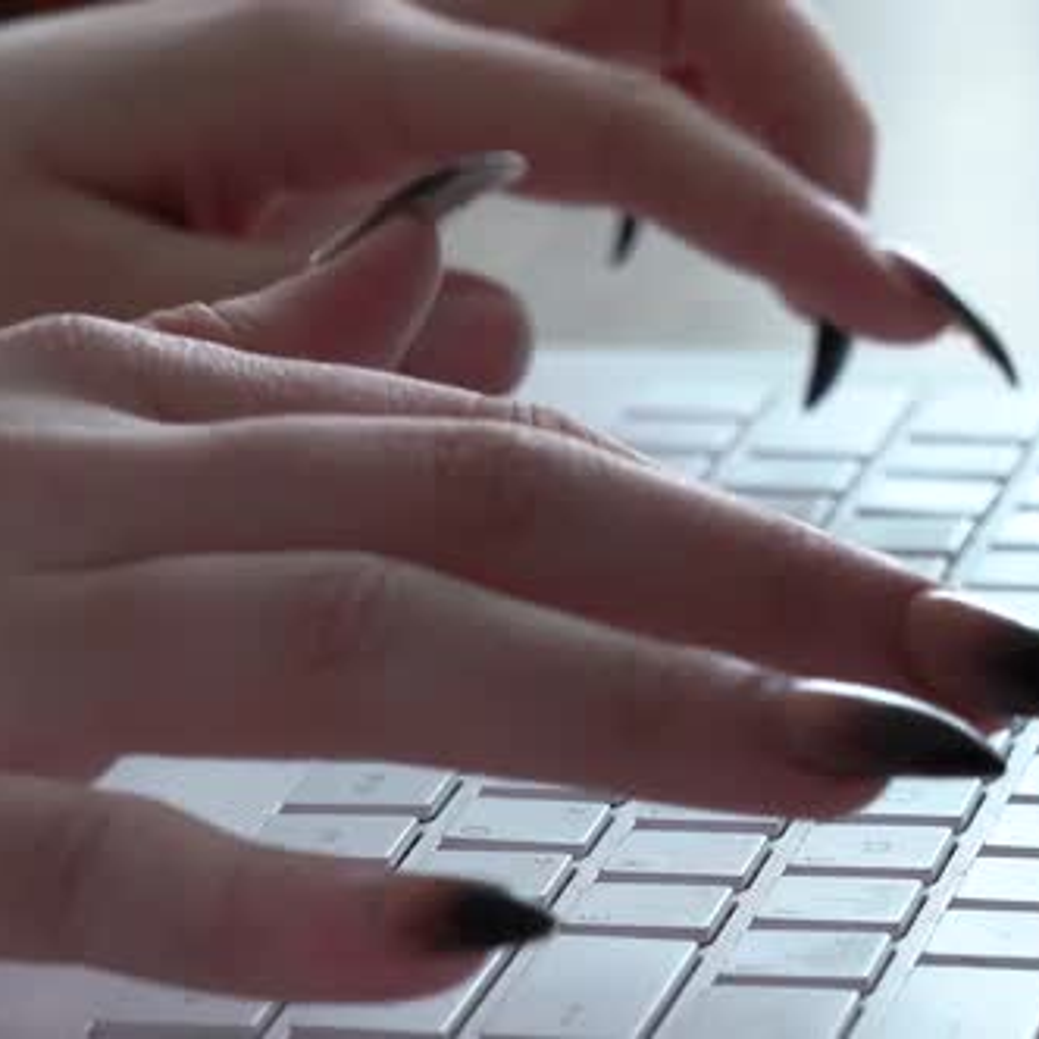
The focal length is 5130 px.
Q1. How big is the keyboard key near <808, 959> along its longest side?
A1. The longest side of the keyboard key near <808, 959> is approximately 1.5 centimetres.

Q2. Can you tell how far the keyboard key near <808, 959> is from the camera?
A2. Measured from the camera, the keyboard key near <808, 959> is 49.2 centimetres away.

